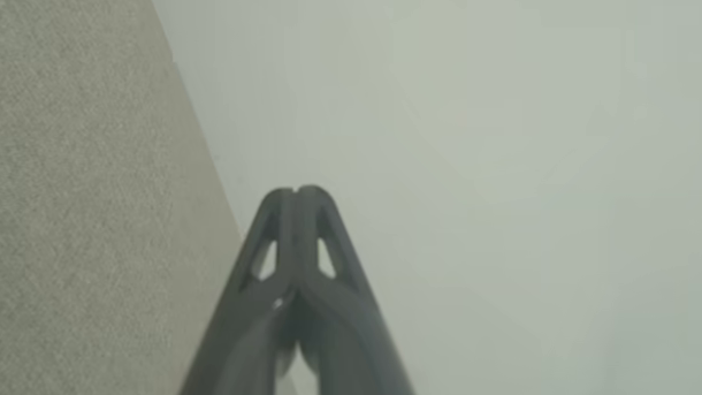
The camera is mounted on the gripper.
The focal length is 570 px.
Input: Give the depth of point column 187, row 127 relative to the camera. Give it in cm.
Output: Close to 37.4 cm.
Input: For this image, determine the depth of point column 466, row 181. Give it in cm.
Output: I'd estimate 70.3 cm.
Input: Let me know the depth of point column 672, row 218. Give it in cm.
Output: I'd estimate 74.1 cm.
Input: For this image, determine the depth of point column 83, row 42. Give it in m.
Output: Approximately 0.259 m.
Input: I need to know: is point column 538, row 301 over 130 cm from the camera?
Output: No
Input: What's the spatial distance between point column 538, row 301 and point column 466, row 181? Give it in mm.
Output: The distance is about 241 mm.
